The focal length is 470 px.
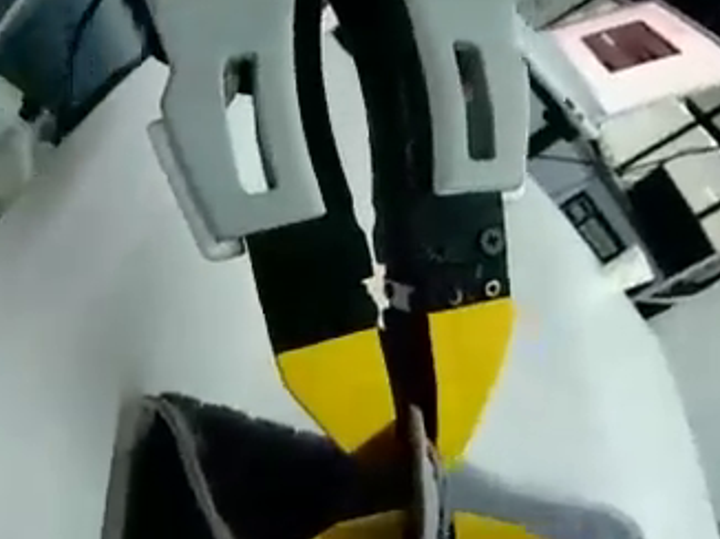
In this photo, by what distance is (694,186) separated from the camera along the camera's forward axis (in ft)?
10.139

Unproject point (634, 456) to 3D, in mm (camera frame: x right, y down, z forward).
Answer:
(309, 211, 433)

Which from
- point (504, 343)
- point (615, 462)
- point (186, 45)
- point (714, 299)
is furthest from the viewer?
point (714, 299)

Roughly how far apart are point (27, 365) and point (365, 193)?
0.225 m

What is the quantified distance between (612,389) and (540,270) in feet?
0.575

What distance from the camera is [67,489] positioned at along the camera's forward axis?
0.333 ft

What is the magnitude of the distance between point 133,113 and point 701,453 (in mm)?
2781

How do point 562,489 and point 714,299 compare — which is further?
point 714,299

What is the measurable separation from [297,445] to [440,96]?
0.391 ft

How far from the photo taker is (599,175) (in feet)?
6.765

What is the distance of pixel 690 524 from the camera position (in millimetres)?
504

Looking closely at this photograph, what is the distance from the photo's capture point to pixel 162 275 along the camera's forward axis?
16.3cm

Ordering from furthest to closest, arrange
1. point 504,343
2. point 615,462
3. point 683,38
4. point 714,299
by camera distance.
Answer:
1. point 714,299
2. point 683,38
3. point 615,462
4. point 504,343

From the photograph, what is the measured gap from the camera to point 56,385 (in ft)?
0.378

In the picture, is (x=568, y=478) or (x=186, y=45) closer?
(x=186, y=45)

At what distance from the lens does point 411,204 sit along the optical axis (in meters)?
0.094

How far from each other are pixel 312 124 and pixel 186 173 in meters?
0.028

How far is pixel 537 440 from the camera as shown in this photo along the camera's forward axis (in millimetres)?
294

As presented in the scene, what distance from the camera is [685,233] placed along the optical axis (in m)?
2.666

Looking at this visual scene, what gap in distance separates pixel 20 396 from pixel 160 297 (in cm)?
6.4

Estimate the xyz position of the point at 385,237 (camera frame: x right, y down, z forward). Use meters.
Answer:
(0.006, -0.007, 0.103)

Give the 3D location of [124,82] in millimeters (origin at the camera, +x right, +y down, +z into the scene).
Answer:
(-116, -91, 193)
